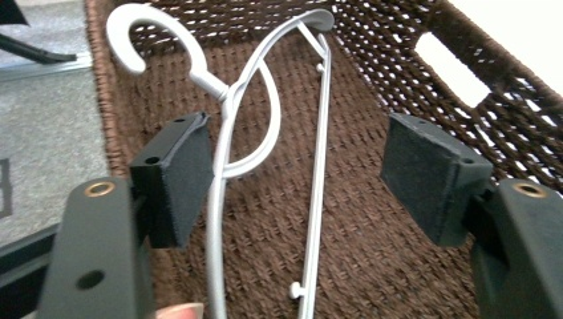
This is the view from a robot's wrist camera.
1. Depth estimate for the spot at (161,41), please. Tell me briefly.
Approximately 31.2 cm.
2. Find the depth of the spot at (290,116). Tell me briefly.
Roughly 29.4 cm.
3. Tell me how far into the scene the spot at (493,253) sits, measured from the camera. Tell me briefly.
7.1 cm.
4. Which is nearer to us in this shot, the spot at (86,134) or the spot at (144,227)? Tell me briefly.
The spot at (144,227), by the look of it.
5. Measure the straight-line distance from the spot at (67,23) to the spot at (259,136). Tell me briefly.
roughly 142.7 cm
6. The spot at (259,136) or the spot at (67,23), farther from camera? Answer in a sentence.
The spot at (67,23) is more distant.
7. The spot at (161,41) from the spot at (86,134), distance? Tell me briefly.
Just about 85.1 cm.
